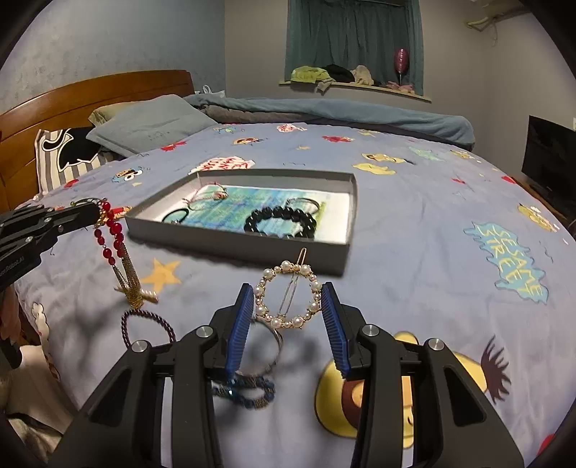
| far object pixel (x=221, y=87) vs pixel (x=141, y=89) | pixel (x=221, y=87) |
| far object pixel (x=244, y=105) vs pixel (x=155, y=377) | pixel (x=244, y=105) |
| far object pixel (x=309, y=225) vs pixel (x=370, y=165) | pixel (x=370, y=165) |
| pixel (x=244, y=105) to pixel (x=155, y=377) dist (centimetres) | 142 |
| measured distance pixel (x=141, y=89) to pixel (x=309, y=225) (centimetres) | 163 |
